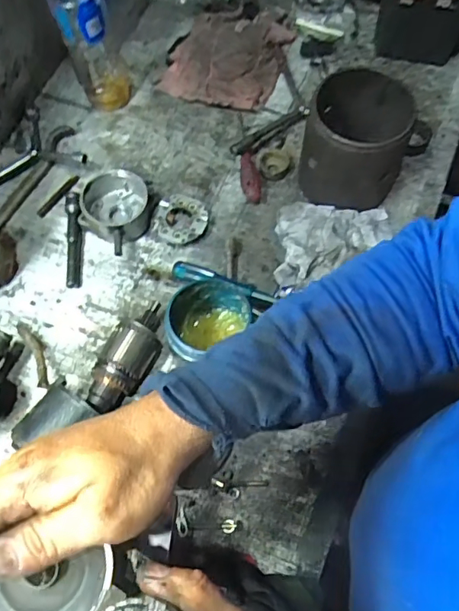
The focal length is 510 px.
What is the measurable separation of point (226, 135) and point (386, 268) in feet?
1.528

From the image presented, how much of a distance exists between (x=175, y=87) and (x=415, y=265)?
560 millimetres

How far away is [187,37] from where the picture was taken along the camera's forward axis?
0.845 meters

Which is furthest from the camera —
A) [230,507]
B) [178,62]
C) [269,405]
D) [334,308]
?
[178,62]

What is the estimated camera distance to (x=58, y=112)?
2.573 ft

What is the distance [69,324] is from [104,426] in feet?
1.219

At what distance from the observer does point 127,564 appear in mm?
292

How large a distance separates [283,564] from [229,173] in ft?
1.676

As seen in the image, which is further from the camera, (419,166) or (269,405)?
(419,166)

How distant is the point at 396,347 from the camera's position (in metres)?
0.345

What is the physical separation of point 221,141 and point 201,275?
23.3 centimetres

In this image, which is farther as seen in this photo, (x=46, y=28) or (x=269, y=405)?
(x=46, y=28)

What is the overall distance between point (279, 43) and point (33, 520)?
0.783 m

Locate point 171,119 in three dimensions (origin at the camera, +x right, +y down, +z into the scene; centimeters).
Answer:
(-8.2, -25.1, 77.8)

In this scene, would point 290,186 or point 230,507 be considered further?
point 290,186

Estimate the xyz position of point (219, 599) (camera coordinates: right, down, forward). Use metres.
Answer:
(-0.006, 0.155, 0.242)

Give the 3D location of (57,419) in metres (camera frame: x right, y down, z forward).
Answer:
(-0.169, 0.114, 0.486)

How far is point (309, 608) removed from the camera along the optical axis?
1.533ft

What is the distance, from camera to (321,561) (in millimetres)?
492

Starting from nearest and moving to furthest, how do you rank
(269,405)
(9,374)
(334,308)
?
(269,405) → (334,308) → (9,374)

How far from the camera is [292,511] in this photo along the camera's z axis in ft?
1.694

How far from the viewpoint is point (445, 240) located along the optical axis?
1.145 ft

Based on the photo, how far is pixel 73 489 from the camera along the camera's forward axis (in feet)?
0.793
